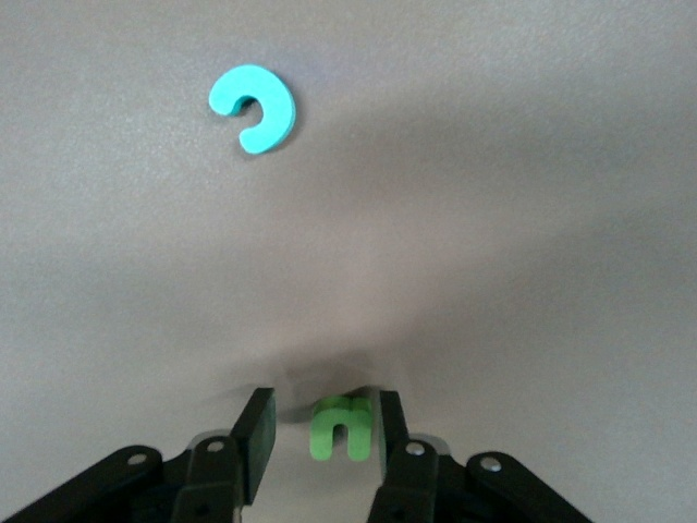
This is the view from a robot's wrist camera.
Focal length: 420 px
Operator: For this image, is the camera closer to the teal letter at column 279, row 107 or not, when compared with the green letter at column 359, row 432? Return a boolean.
Robot: true
Operator: What's the as-the-crow-flies distance from the teal letter at column 279, row 107 to the green letter at column 359, row 432? In mm, please. Tell me briefly.
Robot: Just about 114 mm.
Operator: What's the distance from my viewpoint to the surface at column 317, row 220? In mm, please. Tell me briefly.
Robot: Approximately 142 mm.
Operator: I'd like to know which is nearer the camera: the surface at column 157, row 220 or the surface at column 43, row 437. Tell me briefly.
Robot: Looks like the surface at column 157, row 220.
Operator: Estimate how far from the lens the surface at column 613, row 195 is. In mm, please. Answer in a sentence.
Robot: It's about 141 mm away.
Operator: What's the depth to the surface at column 197, row 280? In mm, please. Tell me briefly.
Robot: Around 148 mm.
Operator: Could you estimate how far the surface at column 64, row 356 is from the camera? In mm, please. Answer in a sentence.
Robot: It's about 155 mm away.
Operator: distance camera the surface at column 83, row 424
In mm, please. Tell me briefly.
Robot: 163 mm or so.
